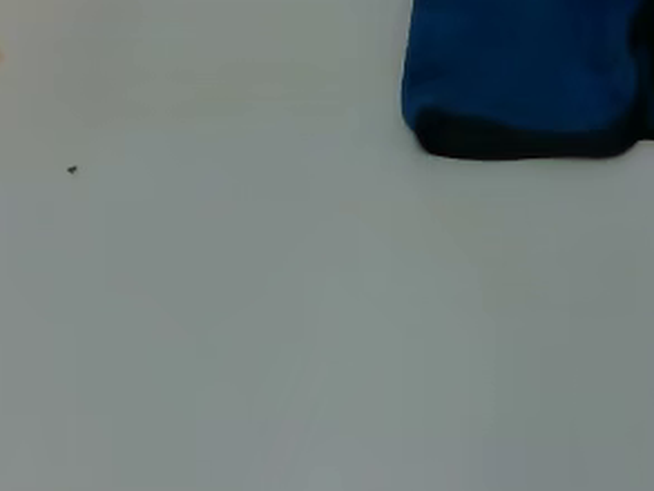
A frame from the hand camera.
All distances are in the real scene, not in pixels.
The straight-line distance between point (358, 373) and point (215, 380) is 6 centimetres.
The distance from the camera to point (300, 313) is 56 centimetres.
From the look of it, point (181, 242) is 58 centimetres from the camera.
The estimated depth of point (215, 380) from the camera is 54 centimetres.
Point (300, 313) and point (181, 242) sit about 6 centimetres from each other.
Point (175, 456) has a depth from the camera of 52 centimetres.
